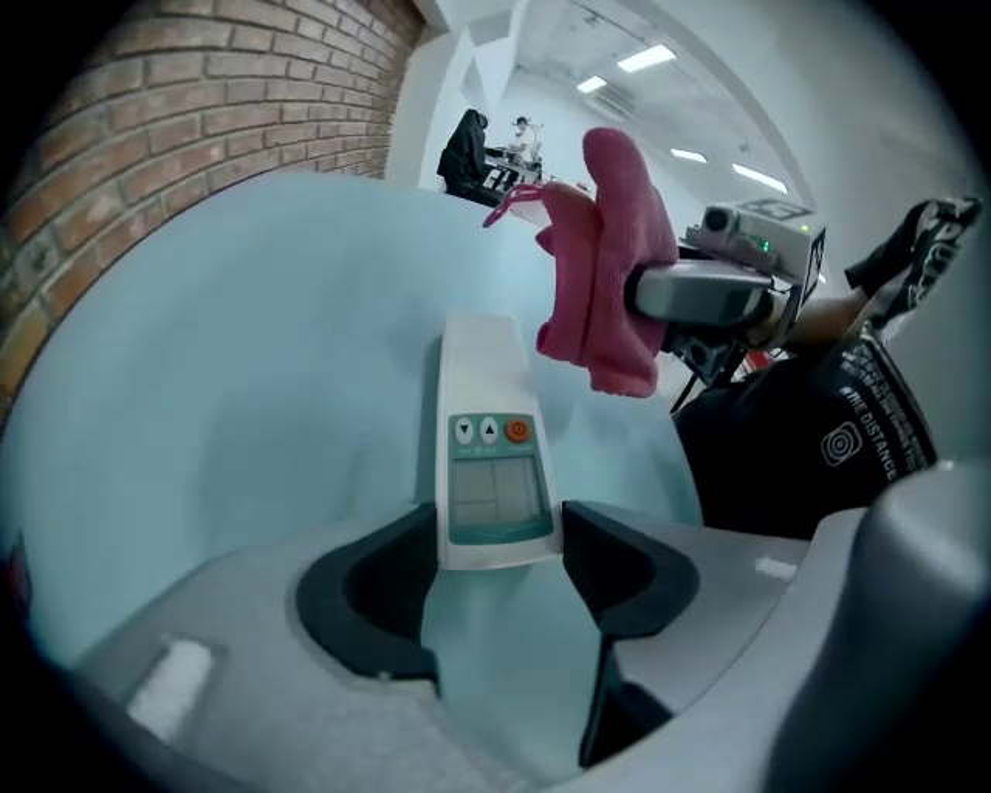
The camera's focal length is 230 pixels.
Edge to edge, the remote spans 5.0 centimeters.
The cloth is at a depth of 8.7 centimeters.
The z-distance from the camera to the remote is 10.0 centimeters.
